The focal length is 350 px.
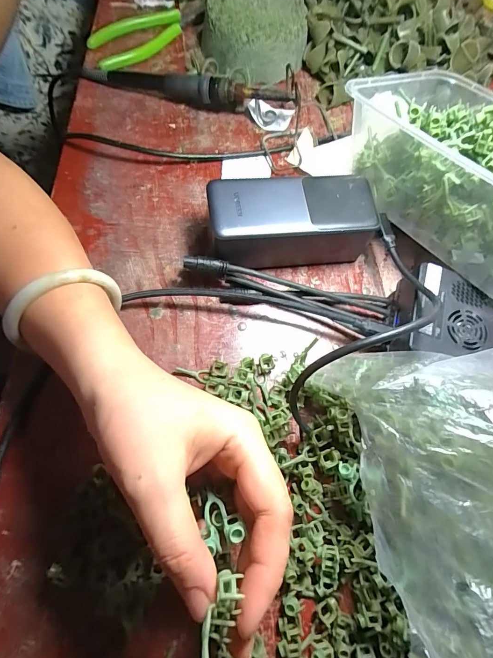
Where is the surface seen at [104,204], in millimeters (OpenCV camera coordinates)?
(-122, -107, 304)

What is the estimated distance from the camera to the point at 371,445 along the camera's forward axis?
198 millimetres

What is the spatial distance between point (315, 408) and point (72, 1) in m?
0.670

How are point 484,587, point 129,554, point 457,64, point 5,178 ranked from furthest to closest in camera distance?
point 457,64, point 5,178, point 129,554, point 484,587

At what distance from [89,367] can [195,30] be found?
0.408 meters

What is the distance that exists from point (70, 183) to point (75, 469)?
0.235 metres

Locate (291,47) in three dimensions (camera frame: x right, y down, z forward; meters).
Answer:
(0.046, -0.285, 0.354)

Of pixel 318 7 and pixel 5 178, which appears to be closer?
pixel 5 178

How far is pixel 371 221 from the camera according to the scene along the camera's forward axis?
0.876 ft

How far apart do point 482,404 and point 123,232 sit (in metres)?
0.280

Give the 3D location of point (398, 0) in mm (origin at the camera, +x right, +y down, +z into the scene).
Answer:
(153, -331, 349)

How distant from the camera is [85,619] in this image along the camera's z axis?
21.3 cm

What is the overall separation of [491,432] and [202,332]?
0.193 m

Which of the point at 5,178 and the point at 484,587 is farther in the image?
the point at 5,178

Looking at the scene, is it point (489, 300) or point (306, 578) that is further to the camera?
point (489, 300)

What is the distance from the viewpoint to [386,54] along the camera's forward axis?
369 millimetres

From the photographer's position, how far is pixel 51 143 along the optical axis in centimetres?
53.5

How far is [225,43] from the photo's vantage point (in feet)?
1.149

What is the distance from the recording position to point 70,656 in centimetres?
20.7

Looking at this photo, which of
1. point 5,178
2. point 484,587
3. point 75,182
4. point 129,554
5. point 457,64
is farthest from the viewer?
point 457,64

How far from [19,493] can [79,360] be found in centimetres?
12.1

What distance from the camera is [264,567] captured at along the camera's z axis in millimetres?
149

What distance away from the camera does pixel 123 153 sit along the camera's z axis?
320 mm
